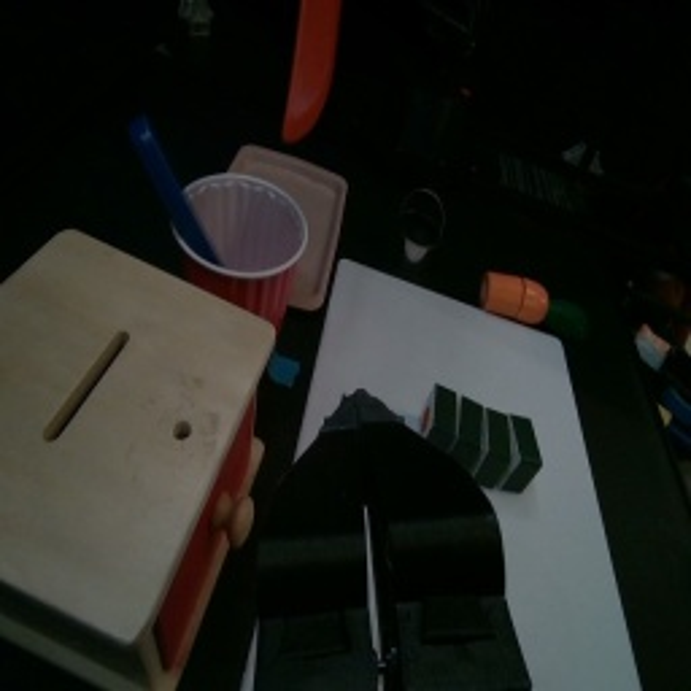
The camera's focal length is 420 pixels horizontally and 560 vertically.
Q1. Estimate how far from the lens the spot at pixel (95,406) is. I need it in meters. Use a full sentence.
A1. In this image, the depth of the spot at pixel (95,406) is roughly 0.208 m.

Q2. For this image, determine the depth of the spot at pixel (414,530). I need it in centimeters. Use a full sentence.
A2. From the lens, the spot at pixel (414,530) is about 8.1 cm away.

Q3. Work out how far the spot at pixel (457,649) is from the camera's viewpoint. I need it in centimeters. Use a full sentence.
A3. Seen from the camera, the spot at pixel (457,649) lies at a depth of 6.6 cm.

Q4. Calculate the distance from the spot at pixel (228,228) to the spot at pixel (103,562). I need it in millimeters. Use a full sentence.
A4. The real-world distance between the spot at pixel (228,228) and the spot at pixel (103,562) is approximately 242 mm.

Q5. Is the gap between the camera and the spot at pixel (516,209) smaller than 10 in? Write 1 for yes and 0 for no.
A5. 0

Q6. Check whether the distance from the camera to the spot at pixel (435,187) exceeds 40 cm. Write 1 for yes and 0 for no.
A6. 1

